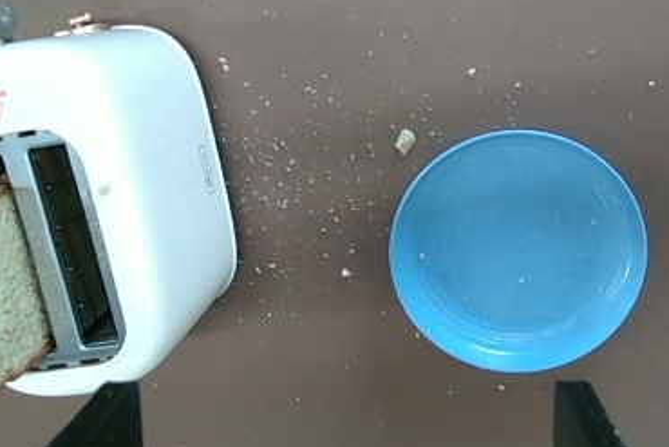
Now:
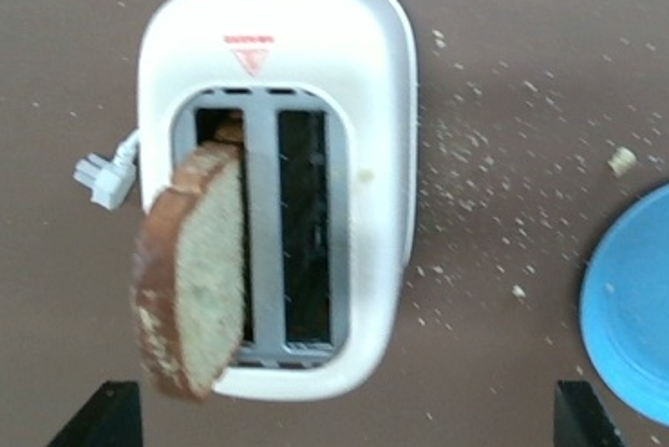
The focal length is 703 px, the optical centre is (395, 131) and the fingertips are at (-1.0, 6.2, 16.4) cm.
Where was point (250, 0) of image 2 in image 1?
out of view
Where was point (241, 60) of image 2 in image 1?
out of view
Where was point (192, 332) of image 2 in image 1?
out of view
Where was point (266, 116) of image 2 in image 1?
[21, 156]
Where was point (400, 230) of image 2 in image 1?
[159, 232]
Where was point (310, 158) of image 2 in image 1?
[69, 184]
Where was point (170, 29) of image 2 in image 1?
out of view
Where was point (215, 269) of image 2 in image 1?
out of view
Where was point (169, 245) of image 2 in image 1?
out of view
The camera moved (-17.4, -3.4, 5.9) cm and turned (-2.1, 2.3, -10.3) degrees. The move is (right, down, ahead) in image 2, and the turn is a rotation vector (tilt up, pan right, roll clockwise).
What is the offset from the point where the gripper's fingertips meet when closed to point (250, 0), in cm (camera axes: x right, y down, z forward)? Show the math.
Same point in image 1: out of view, so can't triangulate
Estimated depth ~ 33.3 cm
Right of the camera = (x - centre x) * depth / focal length = (250 - 395) * 33.3 / 703 = -6.9 cm
Down from the camera = (y - centre y) * depth / focal length = (0 - 131) * 33.3 / 703 = -6.2 cm
From the fingertips = (right, down, depth) - fingertips = (-6.9, -6.2, 33.3) - (-1.0, 6.2, 16.4) = (-5.9, -12.4, 16.9) cm
Would the fingertips close on that exact spot? no
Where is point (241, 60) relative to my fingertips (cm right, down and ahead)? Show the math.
Same point in image 1: out of view, so can't triangulate
Estimated depth ~ 33.6 cm
Right of the camera = (x - centre x) * depth / focal length = (241 - 395) * 33.6 / 703 = -7.4 cm
Down from the camera = (y - centre y) * depth / focal length = (60 - 131) * 33.6 / 703 = -3.4 cm
From the fingertips = (right, down, depth) - fingertips = (-7.4, -3.4, 33.6) - (-1.0, 6.2, 16.4) = (-6.4, -9.6, 17.2) cm
Would the fingertips close on that exact spot? no
